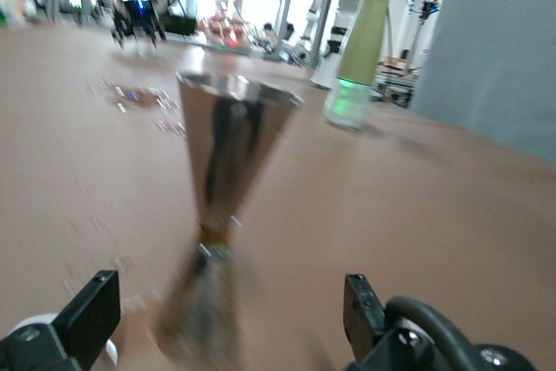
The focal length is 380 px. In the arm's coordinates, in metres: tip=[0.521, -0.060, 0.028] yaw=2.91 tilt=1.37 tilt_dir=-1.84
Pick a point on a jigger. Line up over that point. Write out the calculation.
Jigger: at (237, 115)
Spot straight below the gripper: (222, 347)
Error right in the picture ≈ -0.010 m (as if seen from straight overhead; perspective puts the point's pixel right of the landing spot)
Error up in the picture ≈ 0.042 m
Picture right, in the arm's axes = (cos(yaw), sin(yaw)) = (cos(2.91), sin(2.91)) = (-0.973, 0.230)
Picture up, in the arm's axes = (-sin(yaw), cos(yaw)) = (-0.230, -0.973)
Move = error right · picture right + error up · picture up = -0.010 · (-0.973, 0.230) + 0.042 · (-0.230, -0.973) = (0.000, -0.043) m
Target = tip + move = (0.521, -0.060) + (0.000, -0.043) = (0.521, -0.103) m
Length of the move = √(0.000² + (-0.043)²) = 0.043 m
Lined up to begin with (within 0.02 m)? 0.043 ≥ 0.02, so no
